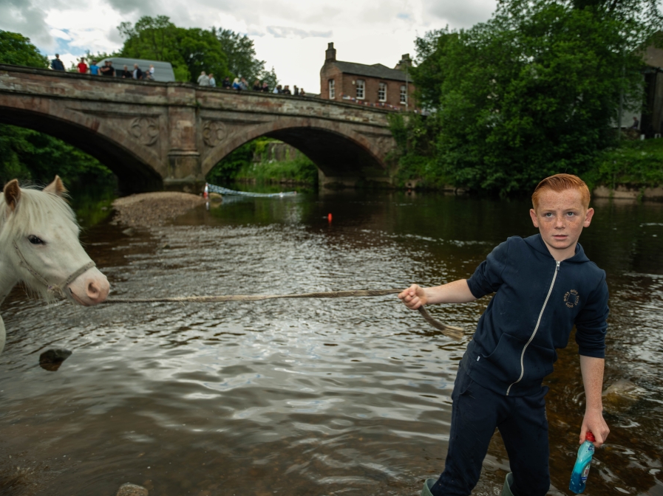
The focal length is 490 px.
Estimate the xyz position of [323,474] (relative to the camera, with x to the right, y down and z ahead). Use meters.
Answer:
(-0.05, 1.50, 3.19)

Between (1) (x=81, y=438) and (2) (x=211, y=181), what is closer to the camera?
(1) (x=81, y=438)

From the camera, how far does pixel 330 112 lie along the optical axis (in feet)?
124

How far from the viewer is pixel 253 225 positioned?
1776cm

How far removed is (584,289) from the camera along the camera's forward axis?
2.19 m

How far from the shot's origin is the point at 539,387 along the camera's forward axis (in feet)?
7.38

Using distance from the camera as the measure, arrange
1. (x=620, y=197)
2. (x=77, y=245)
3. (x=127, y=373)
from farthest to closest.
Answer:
(x=620, y=197) > (x=127, y=373) > (x=77, y=245)

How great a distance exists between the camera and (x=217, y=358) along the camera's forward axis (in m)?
5.25

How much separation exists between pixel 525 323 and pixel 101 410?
11.6 feet

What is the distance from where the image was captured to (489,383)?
7.31 feet

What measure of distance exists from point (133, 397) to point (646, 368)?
4937 millimetres

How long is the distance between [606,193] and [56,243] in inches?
1212

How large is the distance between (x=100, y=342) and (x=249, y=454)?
316cm

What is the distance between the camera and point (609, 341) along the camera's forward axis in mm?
5547

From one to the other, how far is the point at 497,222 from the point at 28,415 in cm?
1609

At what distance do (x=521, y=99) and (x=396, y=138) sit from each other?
14654 millimetres

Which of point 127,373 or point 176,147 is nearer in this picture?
point 127,373

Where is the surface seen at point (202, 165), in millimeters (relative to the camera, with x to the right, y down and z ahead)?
(-8182, -5247, 31794)

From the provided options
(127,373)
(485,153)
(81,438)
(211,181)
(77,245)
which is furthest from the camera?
(211,181)

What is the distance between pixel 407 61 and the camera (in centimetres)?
6074

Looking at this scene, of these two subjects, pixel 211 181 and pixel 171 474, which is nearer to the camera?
pixel 171 474

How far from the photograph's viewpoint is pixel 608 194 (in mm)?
27677

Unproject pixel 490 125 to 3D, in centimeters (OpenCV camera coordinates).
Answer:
(1030, -795, 3133)
